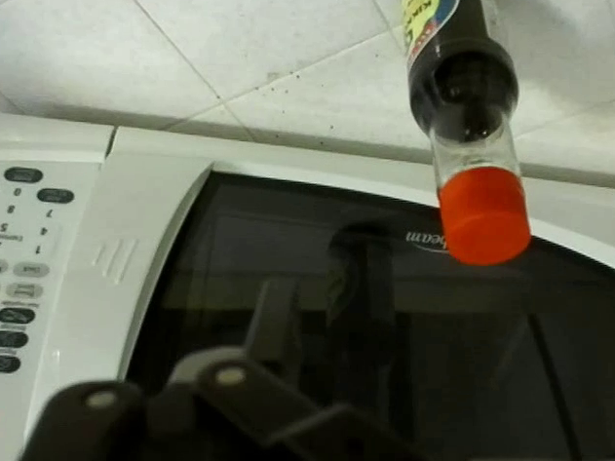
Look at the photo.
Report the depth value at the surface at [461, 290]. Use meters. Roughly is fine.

0.40 m.

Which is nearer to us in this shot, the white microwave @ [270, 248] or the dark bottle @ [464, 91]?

The dark bottle.

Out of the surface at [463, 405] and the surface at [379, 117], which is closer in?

The surface at [463, 405].

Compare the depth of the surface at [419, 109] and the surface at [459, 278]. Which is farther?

The surface at [459, 278].

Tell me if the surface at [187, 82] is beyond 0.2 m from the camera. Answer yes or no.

Yes.

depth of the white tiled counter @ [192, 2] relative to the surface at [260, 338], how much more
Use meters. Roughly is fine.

0.25 m.

